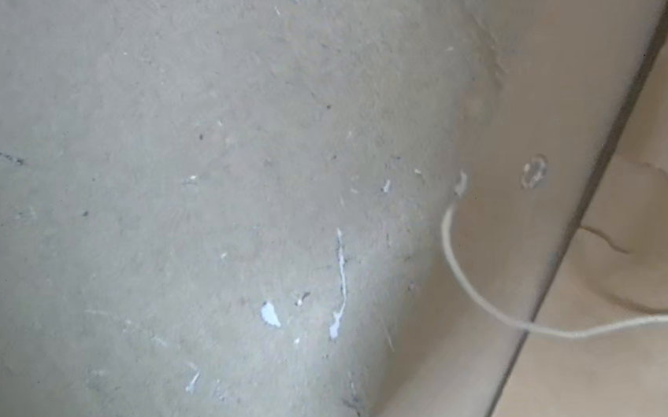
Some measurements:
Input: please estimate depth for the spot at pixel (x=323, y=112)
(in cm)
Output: 15.8cm.
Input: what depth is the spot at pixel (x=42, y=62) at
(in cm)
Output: 20.6cm.
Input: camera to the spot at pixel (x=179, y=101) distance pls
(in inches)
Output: 7.1in.
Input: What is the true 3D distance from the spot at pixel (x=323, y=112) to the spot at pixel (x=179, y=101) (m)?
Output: 0.050m.
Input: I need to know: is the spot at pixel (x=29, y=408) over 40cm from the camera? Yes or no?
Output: No.
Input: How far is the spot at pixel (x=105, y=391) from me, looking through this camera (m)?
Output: 0.206m.
